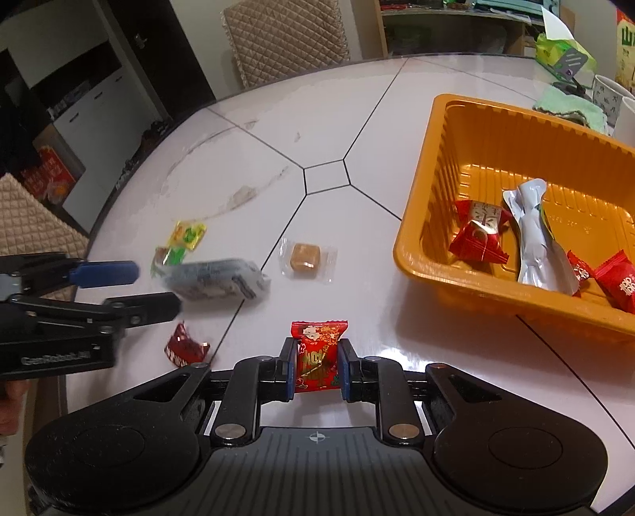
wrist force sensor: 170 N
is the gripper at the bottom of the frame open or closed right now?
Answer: Closed on a red packet
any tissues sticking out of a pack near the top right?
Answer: Yes, a white one
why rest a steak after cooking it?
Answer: Resting lets the juices redistribute so less runs out when you cut it.
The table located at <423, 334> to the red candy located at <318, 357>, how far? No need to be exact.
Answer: roughly 3 inches
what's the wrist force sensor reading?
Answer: The wrist force sensor reads 170 N.
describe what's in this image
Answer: A black gripper holds a red wrapped packet over a glossy white table with other small wrapped items, an orange tray on the right and a second gripper on the left.
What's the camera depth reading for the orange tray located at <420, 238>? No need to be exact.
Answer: roughly 6 inches
